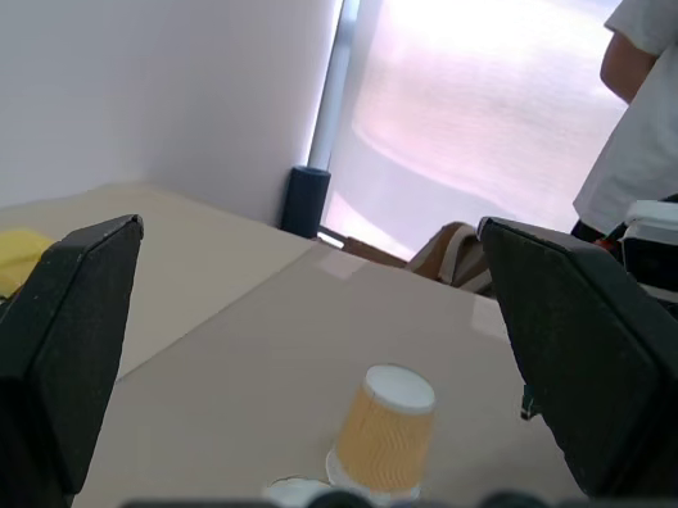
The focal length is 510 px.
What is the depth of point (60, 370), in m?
0.065
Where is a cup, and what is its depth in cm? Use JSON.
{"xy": [376, 457], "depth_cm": 34.1}
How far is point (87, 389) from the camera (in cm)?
7.3
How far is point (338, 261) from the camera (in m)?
0.833
